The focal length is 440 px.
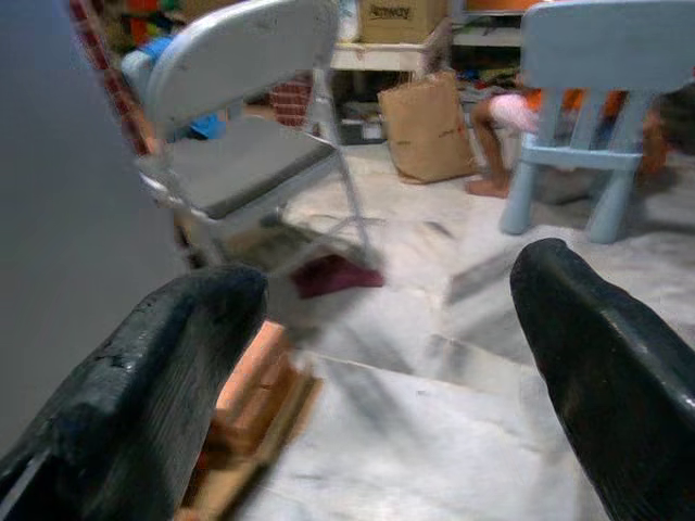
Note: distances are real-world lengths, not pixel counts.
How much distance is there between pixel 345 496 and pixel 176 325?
2.744ft

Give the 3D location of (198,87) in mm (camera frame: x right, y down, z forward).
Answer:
(-240, -271, 706)

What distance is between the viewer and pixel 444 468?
0.803 metres

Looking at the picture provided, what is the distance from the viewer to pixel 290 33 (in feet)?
2.531

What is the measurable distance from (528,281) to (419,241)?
1183 millimetres

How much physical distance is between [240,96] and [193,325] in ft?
2.624

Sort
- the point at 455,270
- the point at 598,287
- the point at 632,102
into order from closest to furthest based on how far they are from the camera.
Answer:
the point at 598,287 < the point at 632,102 < the point at 455,270

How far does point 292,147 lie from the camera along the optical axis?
994 millimetres

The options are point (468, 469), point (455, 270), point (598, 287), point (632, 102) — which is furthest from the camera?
point (455, 270)

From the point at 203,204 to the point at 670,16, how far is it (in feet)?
3.144

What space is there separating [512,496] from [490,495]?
0.037 meters

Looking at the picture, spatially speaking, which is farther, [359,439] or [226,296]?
[359,439]

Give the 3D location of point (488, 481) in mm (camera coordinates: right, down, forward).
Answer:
(252, 404, 779)

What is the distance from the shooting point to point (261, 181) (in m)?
0.902

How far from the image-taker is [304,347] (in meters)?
1.034

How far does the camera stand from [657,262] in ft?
3.616

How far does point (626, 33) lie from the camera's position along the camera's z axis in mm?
867

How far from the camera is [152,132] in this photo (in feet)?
2.319

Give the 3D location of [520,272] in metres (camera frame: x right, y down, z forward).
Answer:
(0.039, 0.004, 0.098)

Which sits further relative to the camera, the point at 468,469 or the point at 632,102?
the point at 632,102

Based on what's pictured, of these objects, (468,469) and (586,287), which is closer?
(586,287)

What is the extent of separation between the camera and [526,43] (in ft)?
3.066
